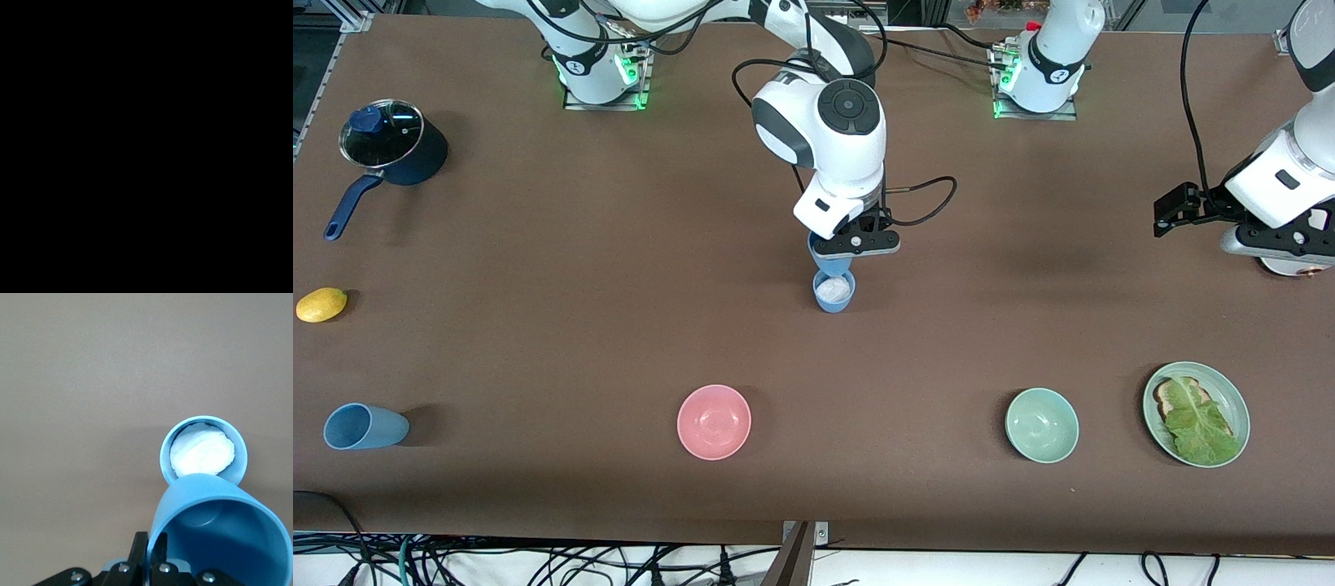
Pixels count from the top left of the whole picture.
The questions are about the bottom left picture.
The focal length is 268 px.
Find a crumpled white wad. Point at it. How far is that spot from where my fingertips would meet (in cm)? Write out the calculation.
Where the fingertips would meet: at (152, 549), depth ≈ 16.4 cm
Crumpled white wad: at (202, 451), depth ≈ 28.1 cm
Ahead = object depth - fingertip depth = 28.1 - 16.4 = 11.7 cm
Right of the fingertips ≈ 4.5 cm
Down from the fingertips ≈ -6.1 cm
Distance = sqrt(ahead^2 + right^2 + down^2) = sqrt(11.7^2 + 4.5^2 + (-6.1)^2) = 13.9 cm
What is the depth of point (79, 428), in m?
0.355
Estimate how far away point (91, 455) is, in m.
0.358
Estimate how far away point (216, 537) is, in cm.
22.4
